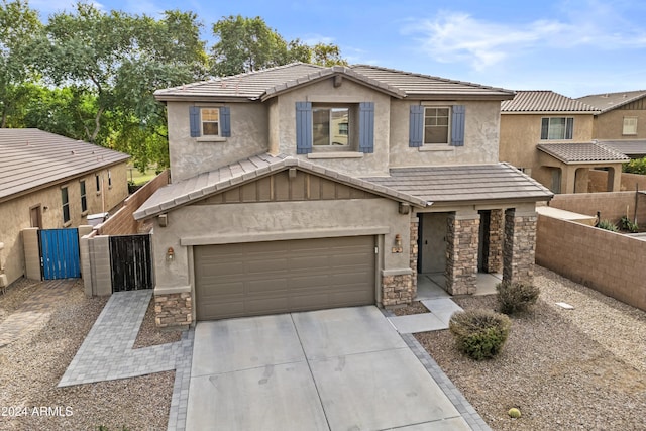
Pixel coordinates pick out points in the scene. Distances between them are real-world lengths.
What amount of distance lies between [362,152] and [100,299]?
883cm

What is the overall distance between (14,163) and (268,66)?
1136 inches

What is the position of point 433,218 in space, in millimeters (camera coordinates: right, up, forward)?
(3705, -102, 14578)

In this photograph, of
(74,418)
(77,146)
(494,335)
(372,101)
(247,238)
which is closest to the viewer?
(74,418)

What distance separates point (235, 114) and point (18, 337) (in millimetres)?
8569

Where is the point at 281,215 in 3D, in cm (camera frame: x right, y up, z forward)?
(-105, 0, 1088)

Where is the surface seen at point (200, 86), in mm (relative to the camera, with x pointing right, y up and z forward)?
(-4109, 4328, 14570)

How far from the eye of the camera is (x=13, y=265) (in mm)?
13508

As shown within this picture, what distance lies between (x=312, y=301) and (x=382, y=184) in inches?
156

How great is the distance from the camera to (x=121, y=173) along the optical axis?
2867 centimetres

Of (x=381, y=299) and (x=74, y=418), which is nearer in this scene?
(x=74, y=418)

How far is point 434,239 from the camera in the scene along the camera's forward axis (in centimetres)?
1484

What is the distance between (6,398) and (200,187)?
5983mm

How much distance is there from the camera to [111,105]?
35.7 meters

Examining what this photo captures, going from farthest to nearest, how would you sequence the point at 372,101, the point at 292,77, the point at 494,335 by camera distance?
the point at 292,77 > the point at 372,101 > the point at 494,335

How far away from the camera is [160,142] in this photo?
4234cm

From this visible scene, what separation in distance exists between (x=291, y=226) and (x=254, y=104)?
5.41 metres

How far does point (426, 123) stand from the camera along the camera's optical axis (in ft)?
46.2

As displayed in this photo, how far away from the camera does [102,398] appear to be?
7797 mm

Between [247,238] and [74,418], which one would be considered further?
[247,238]

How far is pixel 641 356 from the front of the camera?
9367 millimetres

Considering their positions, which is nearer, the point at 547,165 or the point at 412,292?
the point at 412,292

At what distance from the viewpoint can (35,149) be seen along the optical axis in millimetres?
19547
